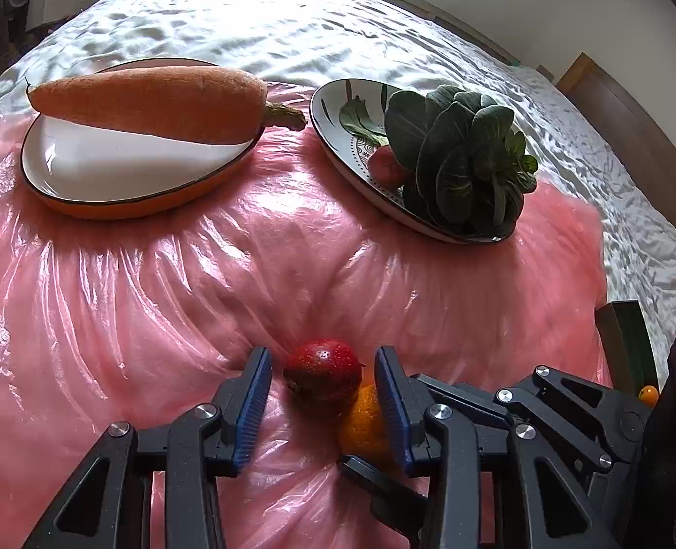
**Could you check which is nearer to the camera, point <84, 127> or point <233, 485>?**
point <233, 485>

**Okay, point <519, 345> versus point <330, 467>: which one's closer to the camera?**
point <330, 467>

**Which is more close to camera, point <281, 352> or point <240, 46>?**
point <281, 352>

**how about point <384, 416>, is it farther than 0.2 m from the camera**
nope

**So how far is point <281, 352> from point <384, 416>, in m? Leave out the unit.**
0.05

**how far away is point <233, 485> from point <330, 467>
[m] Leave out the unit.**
0.04

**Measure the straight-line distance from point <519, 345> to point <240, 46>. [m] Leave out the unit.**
0.35

